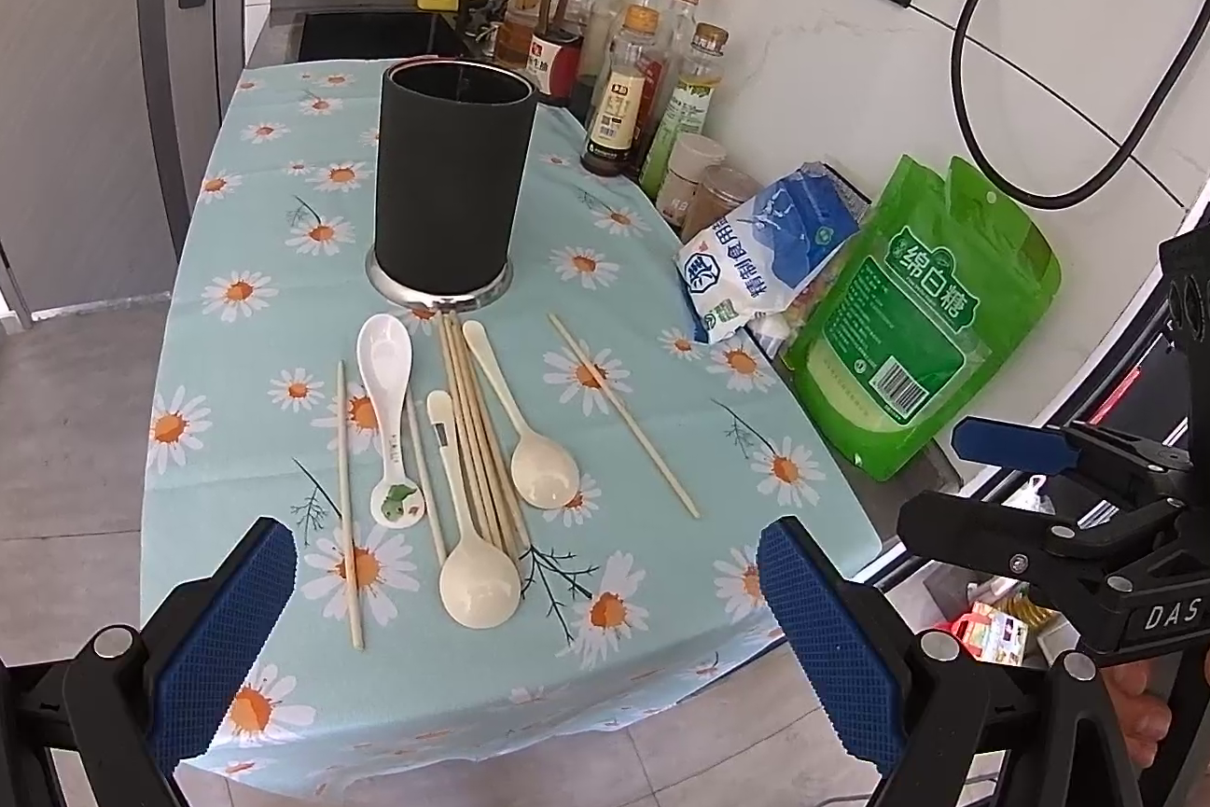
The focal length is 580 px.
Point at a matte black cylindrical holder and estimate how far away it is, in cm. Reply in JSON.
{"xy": [458, 121], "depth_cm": 32.9}
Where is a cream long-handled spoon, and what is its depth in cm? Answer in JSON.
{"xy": [546, 475], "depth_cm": 33.4}
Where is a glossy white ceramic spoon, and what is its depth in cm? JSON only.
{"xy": [385, 353], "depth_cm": 36.9}
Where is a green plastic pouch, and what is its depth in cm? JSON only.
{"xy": [950, 273], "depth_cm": 31.4}
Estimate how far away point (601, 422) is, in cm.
38.5
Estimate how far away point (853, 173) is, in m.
0.42
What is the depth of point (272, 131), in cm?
59.8
